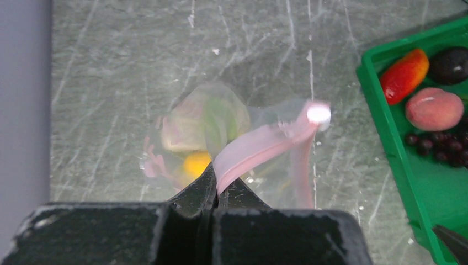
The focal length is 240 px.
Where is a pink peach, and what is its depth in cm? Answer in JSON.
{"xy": [434, 106], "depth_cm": 37.4}
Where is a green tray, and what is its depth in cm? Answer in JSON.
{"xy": [431, 183], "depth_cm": 43.2}
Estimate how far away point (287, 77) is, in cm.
44.9
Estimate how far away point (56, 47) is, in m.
0.46
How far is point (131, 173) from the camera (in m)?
0.45
